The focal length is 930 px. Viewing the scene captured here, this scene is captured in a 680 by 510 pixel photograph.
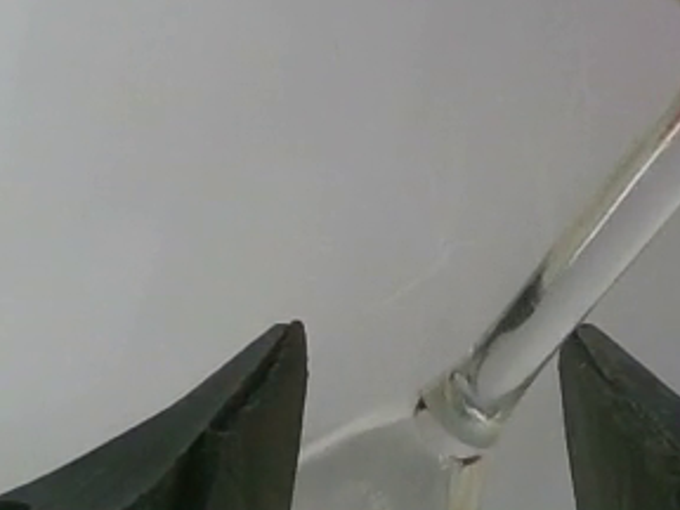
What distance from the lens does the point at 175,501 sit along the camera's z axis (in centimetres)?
8.0

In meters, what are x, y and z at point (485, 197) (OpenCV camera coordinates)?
(0.116, -0.046, 0.728)

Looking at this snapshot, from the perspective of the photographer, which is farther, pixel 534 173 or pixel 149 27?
pixel 534 173

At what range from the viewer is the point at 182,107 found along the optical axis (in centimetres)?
69.9

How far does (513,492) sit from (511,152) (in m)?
0.341

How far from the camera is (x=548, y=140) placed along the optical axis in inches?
27.75

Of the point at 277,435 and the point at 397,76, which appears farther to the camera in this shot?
the point at 397,76

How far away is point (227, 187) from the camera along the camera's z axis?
729mm

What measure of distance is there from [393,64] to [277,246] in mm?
176

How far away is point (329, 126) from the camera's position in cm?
70.4

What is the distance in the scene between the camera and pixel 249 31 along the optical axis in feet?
2.200

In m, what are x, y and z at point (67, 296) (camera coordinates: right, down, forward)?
(-0.219, 0.033, 0.778)

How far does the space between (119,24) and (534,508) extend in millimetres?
569

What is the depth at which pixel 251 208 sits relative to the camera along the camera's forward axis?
738mm

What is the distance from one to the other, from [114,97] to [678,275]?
18.60 inches

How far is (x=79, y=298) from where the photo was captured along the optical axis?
0.779 metres

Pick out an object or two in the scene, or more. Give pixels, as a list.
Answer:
- stem [619, 223]
